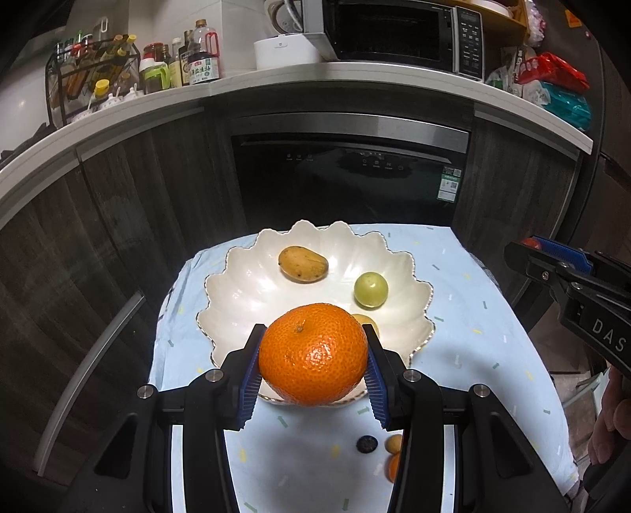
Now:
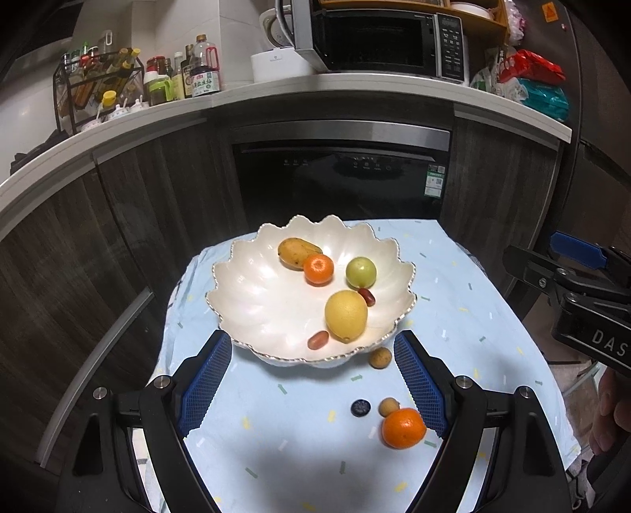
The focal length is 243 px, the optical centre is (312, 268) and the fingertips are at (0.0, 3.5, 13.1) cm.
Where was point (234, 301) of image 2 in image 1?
[229, 318]
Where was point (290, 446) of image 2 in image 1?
[290, 481]
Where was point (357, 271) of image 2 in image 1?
[368, 289]
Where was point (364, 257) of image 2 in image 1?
[375, 272]
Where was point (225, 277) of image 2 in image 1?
[219, 291]
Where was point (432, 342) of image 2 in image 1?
[444, 369]
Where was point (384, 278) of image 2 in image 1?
[396, 296]
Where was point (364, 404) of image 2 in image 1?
[371, 441]
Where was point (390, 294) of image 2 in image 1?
[403, 316]
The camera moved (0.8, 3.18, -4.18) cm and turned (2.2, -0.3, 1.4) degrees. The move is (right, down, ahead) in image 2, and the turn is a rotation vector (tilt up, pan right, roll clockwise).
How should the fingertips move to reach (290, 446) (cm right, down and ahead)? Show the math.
In image 1: (290, 481)
Lens distortion: too large to triangulate
Depth by eye ≈ 20.3 cm
Right of the camera ≈ -2.3 cm
Down from the camera ≈ 18.5 cm
From the fingertips = (right, down, depth) - fingertips = (-2.3, 18.5, 20.3) - (0.0, 3.5, 13.1) = (-2.3, 15.0, 7.2) cm
Would closing now pinch that exact spot? no
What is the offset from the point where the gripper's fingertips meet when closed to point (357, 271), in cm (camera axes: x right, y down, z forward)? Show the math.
In image 1: (368, 289)
Lens distortion: small
Corrected for the turn = (368, 289) rotated by (-2.2, 0.3, -1.4) degrees = (370, 297)
Disparity in y = 297 - 271 = 26 px
Pixels from centre = 297 - 268 = 29 px
Depth = (focal length · move down - pixels from centre · move ahead) / disparity = (243 · 3.18 - 29 · (-4.18)) / 26 = (772.74 - (-121.22)) / 26 = 893.96 / 26 = 34.4 cm
Right of the camera = (x - centre x) · depth / focal length = (357 - 312) · 34.4 / 243 = 6.4 cm
Down from the camera = (y - centre y) · depth / focal length = (271 - 268) · 34.4 / 243 = 0.4 cm
From the fingertips = (right, down, depth) - fingertips = (6.4, 0.4, 34.4) - (0.0, 3.5, 13.1) = (6.4, -3.1, 21.3) cm
Would closing now pinch that exact spot? no
